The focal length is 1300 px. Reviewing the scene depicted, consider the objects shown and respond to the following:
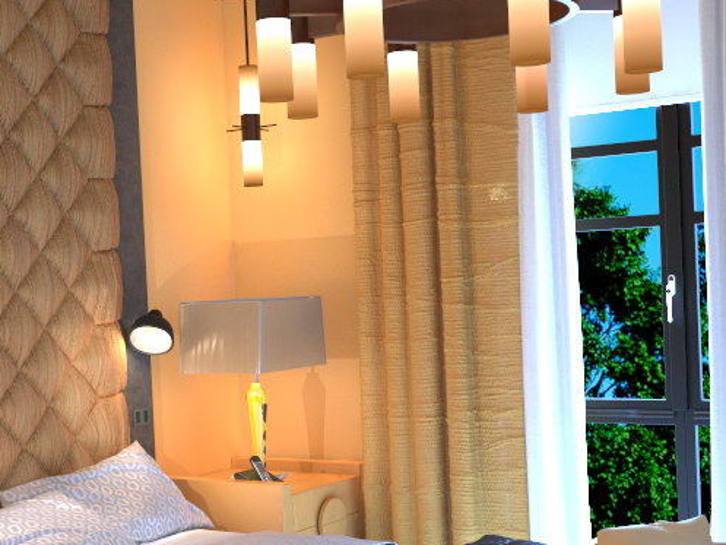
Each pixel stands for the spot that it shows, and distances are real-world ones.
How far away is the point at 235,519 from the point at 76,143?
165 cm

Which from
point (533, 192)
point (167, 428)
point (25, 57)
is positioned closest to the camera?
point (25, 57)

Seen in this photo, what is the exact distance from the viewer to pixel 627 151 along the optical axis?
17.7 feet

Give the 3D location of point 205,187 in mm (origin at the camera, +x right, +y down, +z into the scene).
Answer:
(-725, -389, 5923)

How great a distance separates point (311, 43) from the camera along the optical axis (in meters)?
3.61

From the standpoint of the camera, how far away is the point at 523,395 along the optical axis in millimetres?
5212

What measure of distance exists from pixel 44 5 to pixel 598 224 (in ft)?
7.87

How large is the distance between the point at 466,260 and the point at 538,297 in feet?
1.13

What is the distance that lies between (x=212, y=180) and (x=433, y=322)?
1324mm

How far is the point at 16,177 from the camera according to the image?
4.75m

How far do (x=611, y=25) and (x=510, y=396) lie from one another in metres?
1.55

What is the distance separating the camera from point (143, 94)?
5.57 meters

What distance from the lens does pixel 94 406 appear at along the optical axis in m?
5.11

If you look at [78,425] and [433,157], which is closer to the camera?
[78,425]

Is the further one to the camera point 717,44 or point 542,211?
point 542,211

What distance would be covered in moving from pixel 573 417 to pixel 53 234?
7.07 feet

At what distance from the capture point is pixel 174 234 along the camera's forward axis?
5.71 m

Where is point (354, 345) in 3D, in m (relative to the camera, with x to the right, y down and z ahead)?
(-0.04, 0.32, 5.76)

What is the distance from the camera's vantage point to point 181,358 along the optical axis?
17.6 ft

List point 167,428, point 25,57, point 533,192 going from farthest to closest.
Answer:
point 167,428
point 533,192
point 25,57

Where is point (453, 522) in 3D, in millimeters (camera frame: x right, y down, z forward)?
(366, 1018, 5289)

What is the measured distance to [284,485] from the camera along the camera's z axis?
514cm

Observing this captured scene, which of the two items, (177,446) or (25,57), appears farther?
(177,446)
